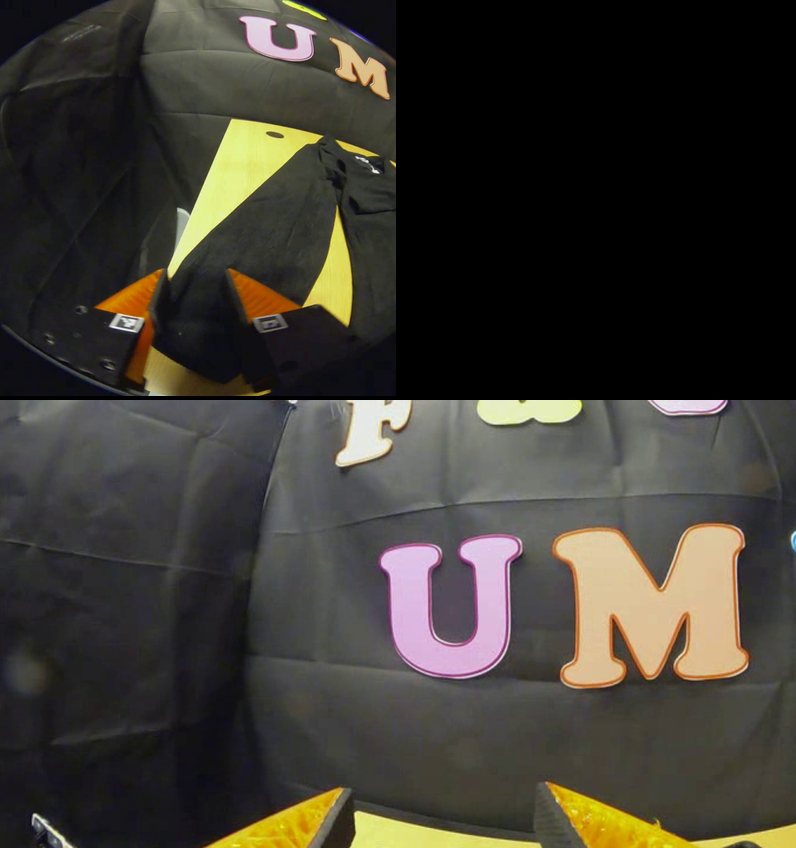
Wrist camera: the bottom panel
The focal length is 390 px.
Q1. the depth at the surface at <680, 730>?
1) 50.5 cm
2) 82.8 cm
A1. 1

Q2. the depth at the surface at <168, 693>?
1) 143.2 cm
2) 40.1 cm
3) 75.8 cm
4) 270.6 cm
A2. 3

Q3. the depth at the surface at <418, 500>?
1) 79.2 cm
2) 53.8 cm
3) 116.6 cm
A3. 1

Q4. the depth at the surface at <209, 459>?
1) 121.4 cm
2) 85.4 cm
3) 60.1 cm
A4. 2

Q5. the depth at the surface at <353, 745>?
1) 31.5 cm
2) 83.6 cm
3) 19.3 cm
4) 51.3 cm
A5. 2

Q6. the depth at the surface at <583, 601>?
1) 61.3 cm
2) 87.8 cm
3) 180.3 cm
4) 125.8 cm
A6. 1

